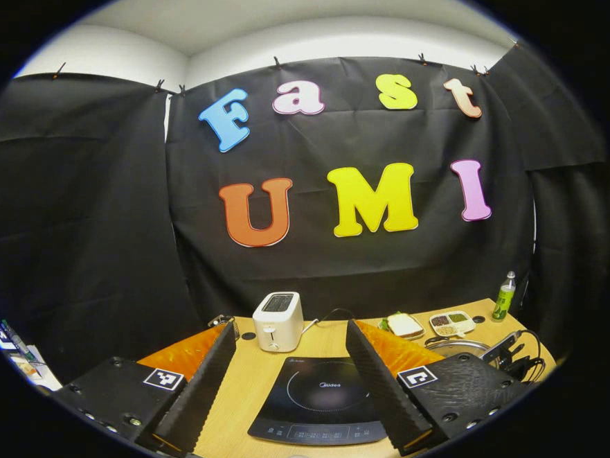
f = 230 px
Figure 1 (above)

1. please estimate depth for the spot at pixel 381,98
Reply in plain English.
About 30.8 inches.
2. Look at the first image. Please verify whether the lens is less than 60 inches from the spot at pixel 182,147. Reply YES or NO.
YES
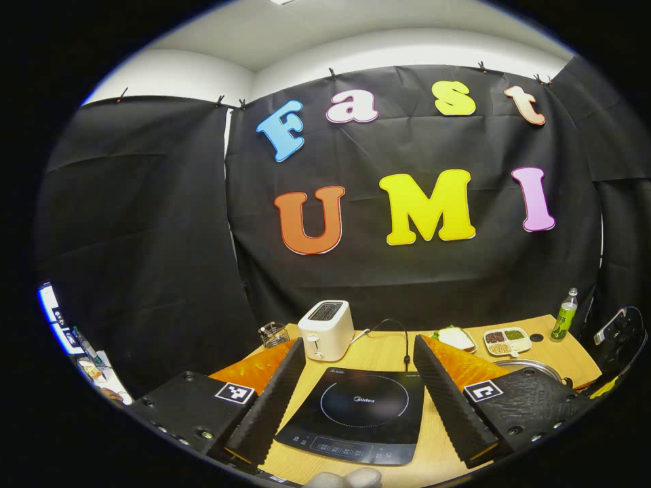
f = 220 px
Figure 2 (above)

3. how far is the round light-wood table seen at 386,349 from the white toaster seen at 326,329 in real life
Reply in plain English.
Just about 9.2 inches.
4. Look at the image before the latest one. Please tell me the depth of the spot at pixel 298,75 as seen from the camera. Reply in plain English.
Close to 31.7 inches.
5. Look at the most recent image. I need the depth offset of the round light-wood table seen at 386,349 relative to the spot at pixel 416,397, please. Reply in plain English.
by 11.1 inches
